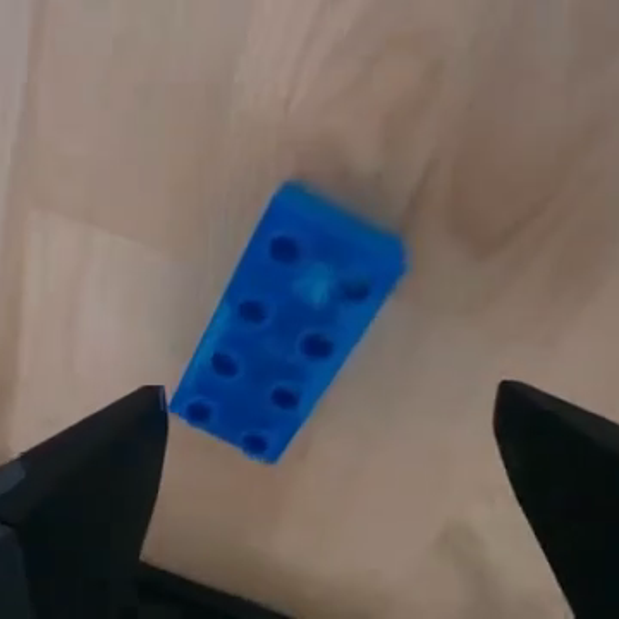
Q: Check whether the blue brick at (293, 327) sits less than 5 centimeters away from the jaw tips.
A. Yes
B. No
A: A
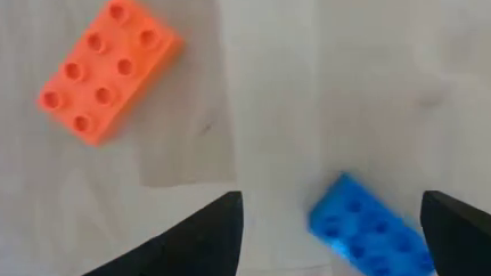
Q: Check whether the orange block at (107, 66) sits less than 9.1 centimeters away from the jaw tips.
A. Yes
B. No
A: B
